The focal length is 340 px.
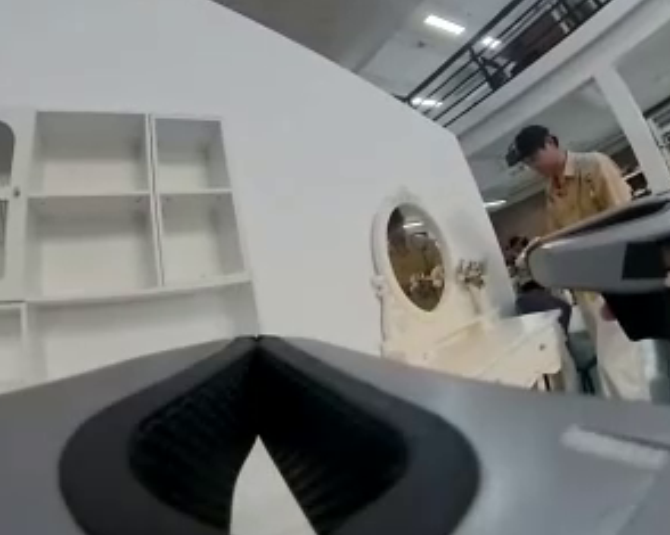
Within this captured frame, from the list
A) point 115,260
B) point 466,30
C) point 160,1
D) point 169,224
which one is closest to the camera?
point 115,260

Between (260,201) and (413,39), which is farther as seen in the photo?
(413,39)

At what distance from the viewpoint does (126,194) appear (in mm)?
940

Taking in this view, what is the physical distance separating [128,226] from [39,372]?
59.7 centimetres

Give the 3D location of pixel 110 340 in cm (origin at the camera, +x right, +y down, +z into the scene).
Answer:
(-75.0, 29.0, 105.5)

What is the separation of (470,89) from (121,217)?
5210 mm

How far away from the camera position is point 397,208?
6.134ft

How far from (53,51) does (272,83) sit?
114.2 centimetres

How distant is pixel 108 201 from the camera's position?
952 millimetres

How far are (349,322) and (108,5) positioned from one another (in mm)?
2030

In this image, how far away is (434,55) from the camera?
532.5 cm

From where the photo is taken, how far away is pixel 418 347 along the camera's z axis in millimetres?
1602

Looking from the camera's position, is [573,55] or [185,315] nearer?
[185,315]

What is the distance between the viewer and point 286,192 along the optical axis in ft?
5.078

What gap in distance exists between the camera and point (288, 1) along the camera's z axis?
436.5 cm

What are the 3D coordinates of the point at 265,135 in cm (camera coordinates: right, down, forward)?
(-32.7, -63.4, 155.1)

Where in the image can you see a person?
(570, 194)

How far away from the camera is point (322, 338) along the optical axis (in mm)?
1512
